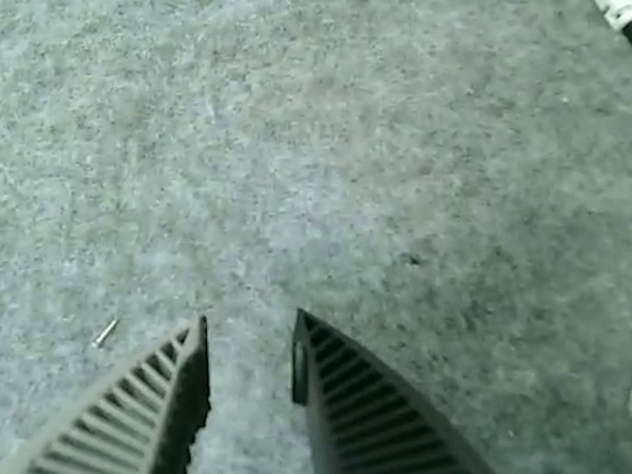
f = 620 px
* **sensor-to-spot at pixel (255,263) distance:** 0.154 m
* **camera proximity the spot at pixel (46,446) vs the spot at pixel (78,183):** the spot at pixel (46,446)
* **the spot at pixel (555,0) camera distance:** 0.168 m
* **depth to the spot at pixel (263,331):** 0.149 m
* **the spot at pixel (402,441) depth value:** 0.097 m
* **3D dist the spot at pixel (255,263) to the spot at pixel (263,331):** 0.017 m
